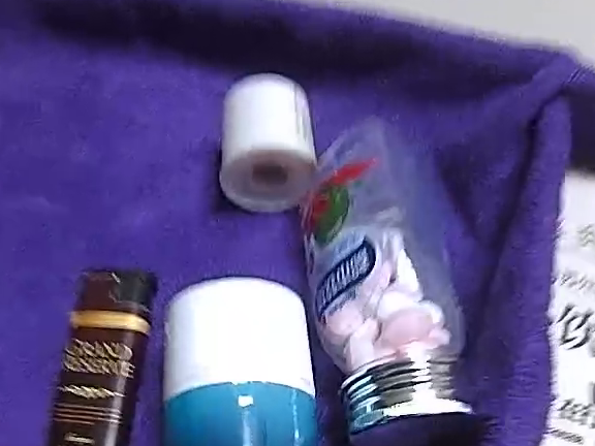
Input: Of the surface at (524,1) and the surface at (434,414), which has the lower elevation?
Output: surface at (524,1)
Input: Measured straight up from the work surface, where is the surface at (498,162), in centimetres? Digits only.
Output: 2
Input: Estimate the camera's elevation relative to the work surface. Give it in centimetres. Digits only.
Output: 17
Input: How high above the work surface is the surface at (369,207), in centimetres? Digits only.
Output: 4
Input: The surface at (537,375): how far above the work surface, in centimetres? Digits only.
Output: 4
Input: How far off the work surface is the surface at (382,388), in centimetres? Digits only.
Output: 3
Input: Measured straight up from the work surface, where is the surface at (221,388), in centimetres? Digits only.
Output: 4
